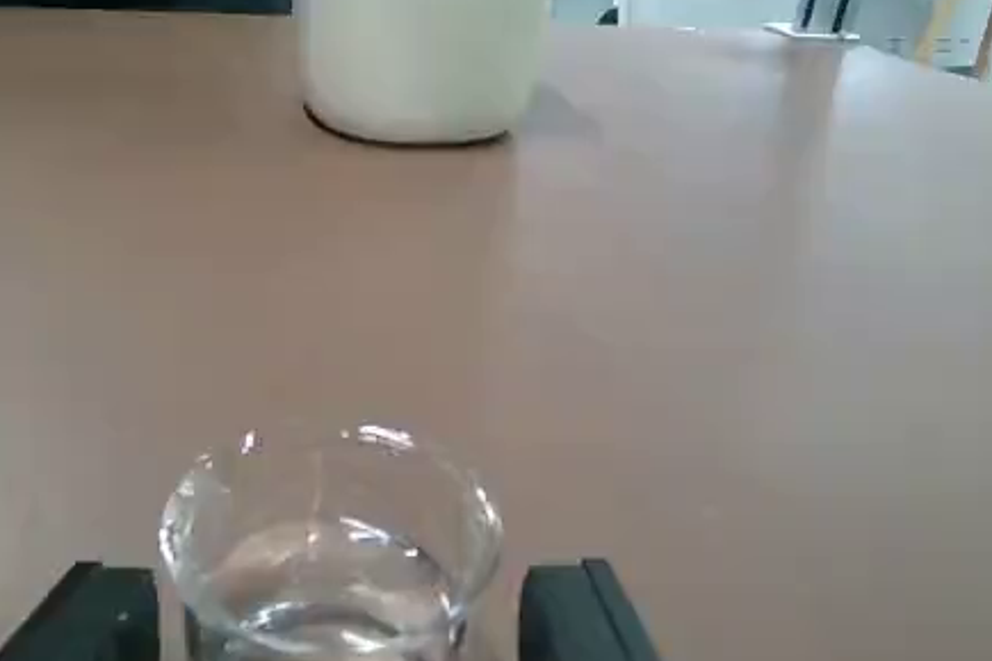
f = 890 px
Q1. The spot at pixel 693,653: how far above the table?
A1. Roughly 0.0 inches

